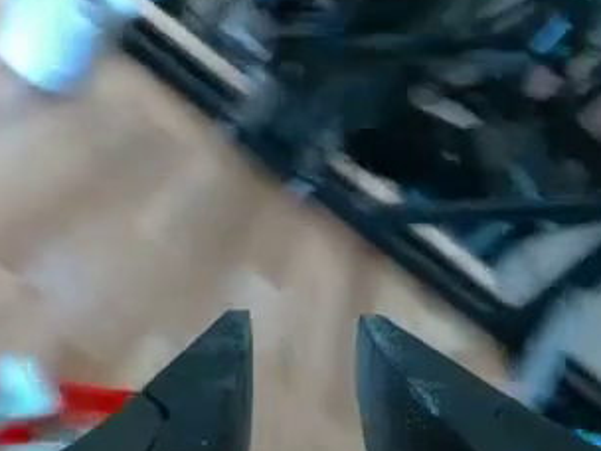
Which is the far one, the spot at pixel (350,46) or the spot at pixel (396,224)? the spot at pixel (396,224)
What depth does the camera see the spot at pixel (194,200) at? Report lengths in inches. 23.2 inches
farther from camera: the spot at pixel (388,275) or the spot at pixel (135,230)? the spot at pixel (388,275)
